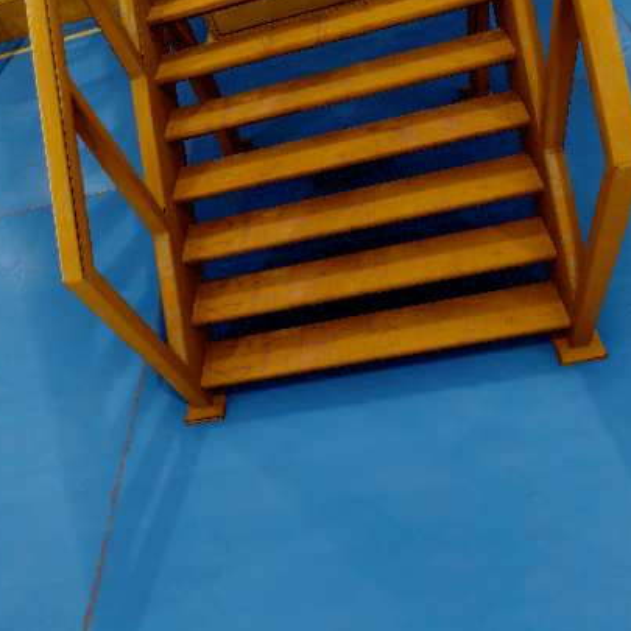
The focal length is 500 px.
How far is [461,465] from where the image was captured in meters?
2.38

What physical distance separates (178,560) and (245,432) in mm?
695

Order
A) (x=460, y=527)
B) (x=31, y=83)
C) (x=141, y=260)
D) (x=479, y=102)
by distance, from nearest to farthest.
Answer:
(x=460, y=527), (x=479, y=102), (x=141, y=260), (x=31, y=83)

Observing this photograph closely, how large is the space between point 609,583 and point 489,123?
7.27ft

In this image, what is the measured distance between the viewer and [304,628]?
7.12ft

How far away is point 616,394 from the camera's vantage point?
2.36 metres

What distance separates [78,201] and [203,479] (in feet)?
5.00

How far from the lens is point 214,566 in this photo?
244cm

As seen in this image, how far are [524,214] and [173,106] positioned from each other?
235cm

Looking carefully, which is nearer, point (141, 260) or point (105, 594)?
point (105, 594)

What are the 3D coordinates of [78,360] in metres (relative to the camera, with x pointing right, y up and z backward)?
(-1.59, -0.31, -3.51)

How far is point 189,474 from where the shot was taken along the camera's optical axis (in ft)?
9.08

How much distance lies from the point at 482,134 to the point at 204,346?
1.96 metres

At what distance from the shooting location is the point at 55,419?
3.26 meters

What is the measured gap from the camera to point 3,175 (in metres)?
5.41

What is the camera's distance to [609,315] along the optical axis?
261 cm

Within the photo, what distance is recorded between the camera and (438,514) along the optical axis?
228cm

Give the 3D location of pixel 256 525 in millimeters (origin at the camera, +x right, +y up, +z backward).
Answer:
(-283, -1041, -2495)

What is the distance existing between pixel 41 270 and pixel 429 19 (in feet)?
14.5

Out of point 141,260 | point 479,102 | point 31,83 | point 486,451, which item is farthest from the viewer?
point 31,83

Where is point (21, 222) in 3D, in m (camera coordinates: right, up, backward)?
(-2.67, 0.85, -4.77)

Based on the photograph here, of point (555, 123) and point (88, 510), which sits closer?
point (555, 123)

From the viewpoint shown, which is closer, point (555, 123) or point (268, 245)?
point (555, 123)
